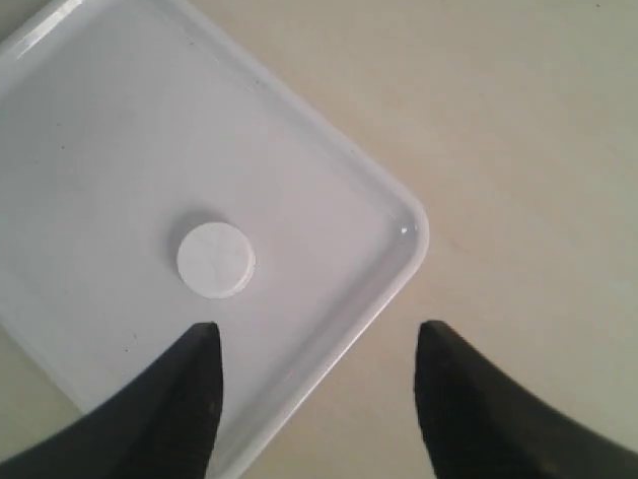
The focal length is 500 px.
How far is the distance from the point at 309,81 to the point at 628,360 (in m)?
0.23

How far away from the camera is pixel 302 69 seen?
0.30m

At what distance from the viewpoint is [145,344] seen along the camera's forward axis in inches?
10.42

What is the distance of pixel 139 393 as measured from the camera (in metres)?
0.09

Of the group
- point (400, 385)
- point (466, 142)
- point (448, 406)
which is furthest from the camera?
point (466, 142)

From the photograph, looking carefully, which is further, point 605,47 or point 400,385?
point 605,47

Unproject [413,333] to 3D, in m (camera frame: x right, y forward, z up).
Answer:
(0.051, 0.272, -0.050)

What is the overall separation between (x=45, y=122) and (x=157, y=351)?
0.481 feet

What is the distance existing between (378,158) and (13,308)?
0.699 ft

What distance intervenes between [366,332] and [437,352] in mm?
172

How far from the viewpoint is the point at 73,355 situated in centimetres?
26.2

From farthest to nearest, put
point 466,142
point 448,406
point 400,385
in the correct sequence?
1. point 466,142
2. point 400,385
3. point 448,406

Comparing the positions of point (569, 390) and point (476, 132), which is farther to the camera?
point (476, 132)

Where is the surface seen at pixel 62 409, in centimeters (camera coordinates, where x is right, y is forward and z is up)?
(-13.0, 25.9, -8.6)

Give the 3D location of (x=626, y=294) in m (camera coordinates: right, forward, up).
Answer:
(0.167, 0.277, -0.030)

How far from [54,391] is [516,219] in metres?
0.26

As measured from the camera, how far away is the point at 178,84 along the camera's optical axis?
0.968 ft

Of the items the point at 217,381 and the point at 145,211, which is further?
the point at 145,211

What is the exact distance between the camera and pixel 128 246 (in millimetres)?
272

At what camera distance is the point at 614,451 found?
2.74 inches

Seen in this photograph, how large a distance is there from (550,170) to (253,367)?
0.20 metres

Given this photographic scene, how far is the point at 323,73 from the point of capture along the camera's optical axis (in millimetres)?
303

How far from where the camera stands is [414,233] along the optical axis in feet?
0.91
